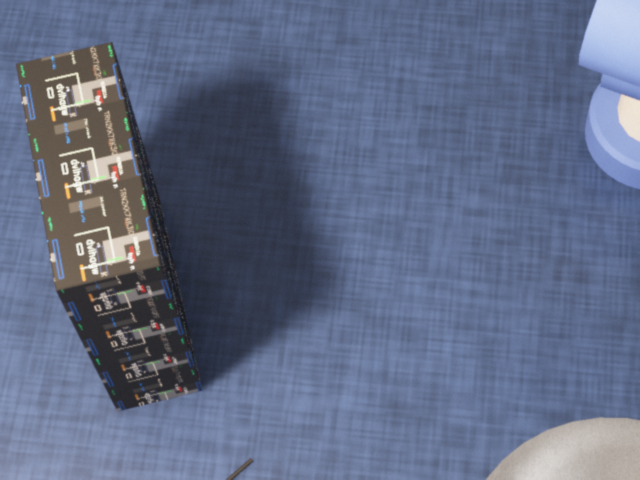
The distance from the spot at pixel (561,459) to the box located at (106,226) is 360 mm.
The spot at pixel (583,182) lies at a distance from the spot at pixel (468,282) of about 125 mm.
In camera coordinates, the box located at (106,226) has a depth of 828 mm.
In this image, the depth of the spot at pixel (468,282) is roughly 1033 mm.
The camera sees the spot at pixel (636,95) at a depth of 981 mm.
